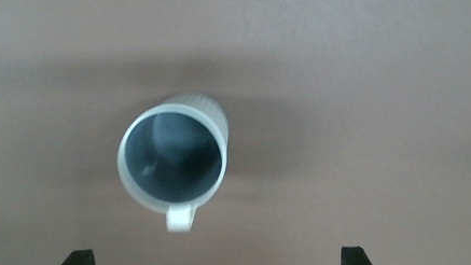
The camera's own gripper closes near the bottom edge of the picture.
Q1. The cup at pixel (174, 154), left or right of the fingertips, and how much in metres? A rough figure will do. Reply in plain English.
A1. 0.06 m to the left or so.

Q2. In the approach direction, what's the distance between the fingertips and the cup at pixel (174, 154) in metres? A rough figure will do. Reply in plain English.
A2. Approx. 0.24 m.

